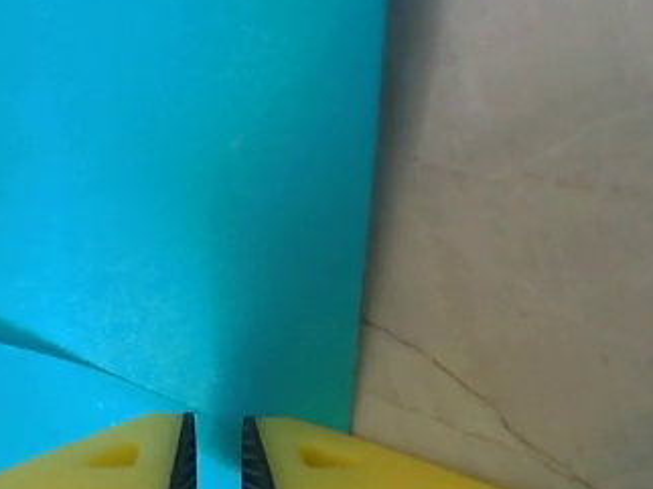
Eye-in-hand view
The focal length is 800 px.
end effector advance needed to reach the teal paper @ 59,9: 0.016 m
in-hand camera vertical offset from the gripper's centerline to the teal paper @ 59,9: Up 0.049 m
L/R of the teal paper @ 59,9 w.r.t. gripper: Left
